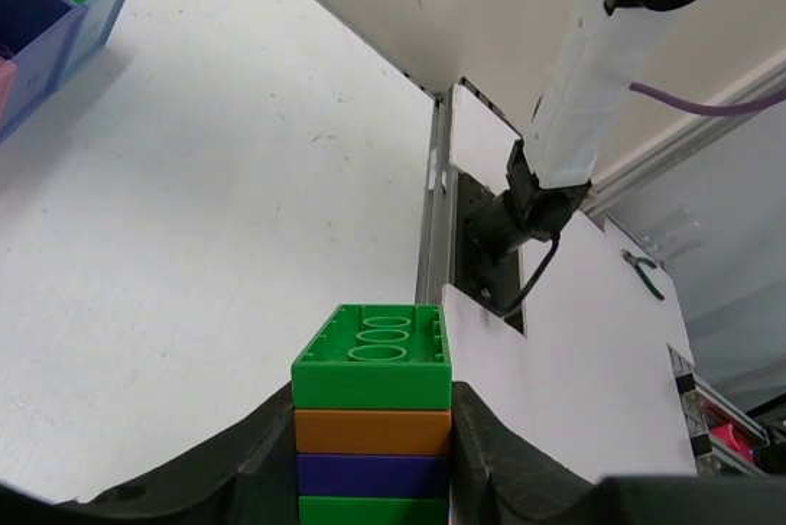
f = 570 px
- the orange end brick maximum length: 3 cm
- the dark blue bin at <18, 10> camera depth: 34 cm
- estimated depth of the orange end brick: 11 cm
